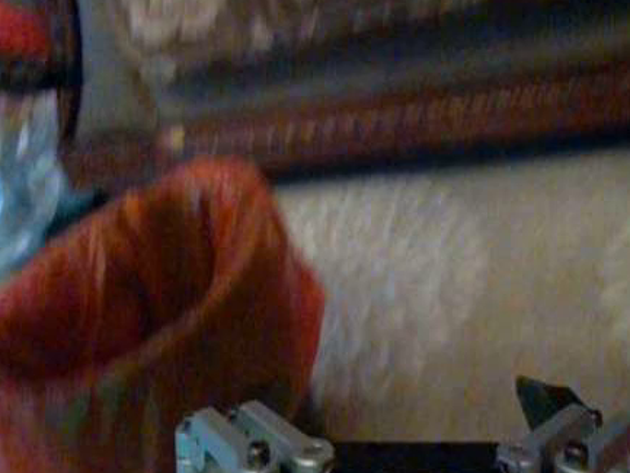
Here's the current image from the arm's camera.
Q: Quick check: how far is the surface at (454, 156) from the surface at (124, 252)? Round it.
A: 66 centimeters
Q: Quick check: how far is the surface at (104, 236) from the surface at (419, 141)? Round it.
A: 53 centimeters
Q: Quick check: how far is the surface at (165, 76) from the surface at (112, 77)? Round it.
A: 18 centimeters
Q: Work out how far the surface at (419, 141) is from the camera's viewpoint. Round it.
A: 82 centimeters
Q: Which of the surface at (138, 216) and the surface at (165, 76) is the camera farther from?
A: The surface at (165, 76)
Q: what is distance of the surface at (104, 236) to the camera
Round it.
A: 48 centimeters
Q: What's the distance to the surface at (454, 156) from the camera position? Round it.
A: 93 centimeters
